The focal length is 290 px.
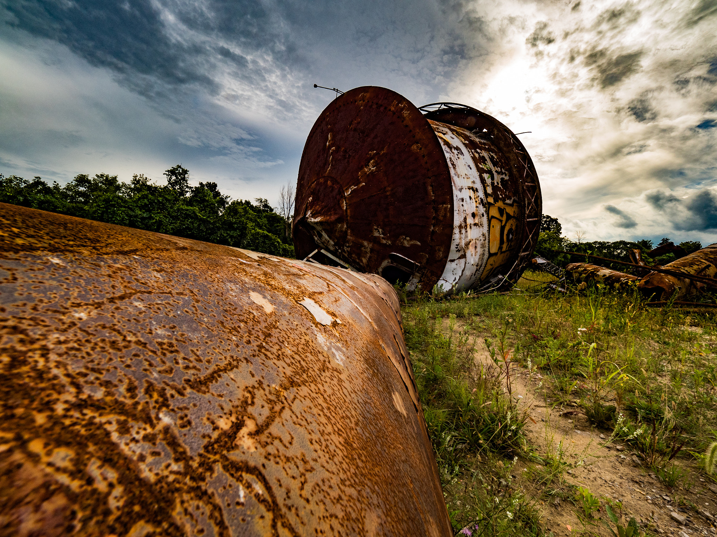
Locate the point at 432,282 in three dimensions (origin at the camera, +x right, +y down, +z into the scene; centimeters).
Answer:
(96, 18, 377)

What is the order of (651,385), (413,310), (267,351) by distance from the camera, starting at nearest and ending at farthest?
(267,351)
(651,385)
(413,310)

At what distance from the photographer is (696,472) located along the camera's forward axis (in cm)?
149

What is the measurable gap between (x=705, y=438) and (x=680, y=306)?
389cm

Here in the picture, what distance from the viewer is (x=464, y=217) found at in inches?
144

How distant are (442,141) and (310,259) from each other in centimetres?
243

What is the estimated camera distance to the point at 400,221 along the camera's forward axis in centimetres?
368

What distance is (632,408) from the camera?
1972 millimetres

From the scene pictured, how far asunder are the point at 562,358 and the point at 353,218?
2.69 metres

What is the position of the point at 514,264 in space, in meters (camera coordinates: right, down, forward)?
(2.72, -0.08, 5.05)

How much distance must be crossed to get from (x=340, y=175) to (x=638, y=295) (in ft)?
14.7

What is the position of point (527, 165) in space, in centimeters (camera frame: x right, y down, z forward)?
(292, -179, 499)

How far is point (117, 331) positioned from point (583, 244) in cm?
1189

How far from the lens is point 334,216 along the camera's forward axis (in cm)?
392

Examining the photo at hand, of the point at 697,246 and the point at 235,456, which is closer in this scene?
the point at 235,456

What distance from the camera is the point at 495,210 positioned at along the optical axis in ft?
13.6

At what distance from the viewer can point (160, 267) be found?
1.51 feet

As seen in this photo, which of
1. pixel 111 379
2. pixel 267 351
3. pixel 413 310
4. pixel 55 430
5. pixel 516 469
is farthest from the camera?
pixel 413 310

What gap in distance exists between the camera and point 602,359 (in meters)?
2.61

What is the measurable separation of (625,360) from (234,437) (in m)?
3.33

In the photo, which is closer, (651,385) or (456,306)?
(651,385)

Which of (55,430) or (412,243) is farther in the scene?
(412,243)

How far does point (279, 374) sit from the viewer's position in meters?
0.45
